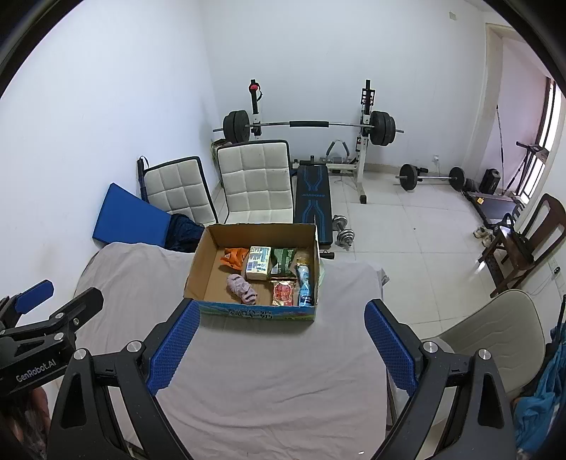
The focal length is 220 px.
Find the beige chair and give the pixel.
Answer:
(495, 326)

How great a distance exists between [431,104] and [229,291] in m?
2.44

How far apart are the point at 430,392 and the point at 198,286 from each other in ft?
1.98

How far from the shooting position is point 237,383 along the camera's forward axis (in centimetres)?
43.6

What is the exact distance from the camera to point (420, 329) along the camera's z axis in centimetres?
110.2

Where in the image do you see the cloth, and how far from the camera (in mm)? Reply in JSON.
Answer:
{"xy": [241, 289], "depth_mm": 553}

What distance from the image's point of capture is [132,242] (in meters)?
0.90

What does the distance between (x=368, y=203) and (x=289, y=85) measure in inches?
52.93

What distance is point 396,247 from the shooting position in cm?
153.7

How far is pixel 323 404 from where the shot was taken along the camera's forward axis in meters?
0.39

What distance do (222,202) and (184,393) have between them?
1.83 metres

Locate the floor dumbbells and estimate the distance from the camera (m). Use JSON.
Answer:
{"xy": [341, 230], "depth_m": 1.641}

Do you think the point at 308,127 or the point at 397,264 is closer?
the point at 397,264

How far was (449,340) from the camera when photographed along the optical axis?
63.7 centimetres

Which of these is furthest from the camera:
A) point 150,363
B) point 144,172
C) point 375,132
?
point 375,132

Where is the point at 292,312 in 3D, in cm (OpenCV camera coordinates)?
(2.6, 17.0, 48.4)

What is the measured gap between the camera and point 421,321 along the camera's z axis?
44.68 inches

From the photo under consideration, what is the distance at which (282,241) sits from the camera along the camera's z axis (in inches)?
26.28

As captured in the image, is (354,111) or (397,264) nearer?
(397,264)

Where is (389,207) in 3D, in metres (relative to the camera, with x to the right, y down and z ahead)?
(1.006, -0.293, 1.840)
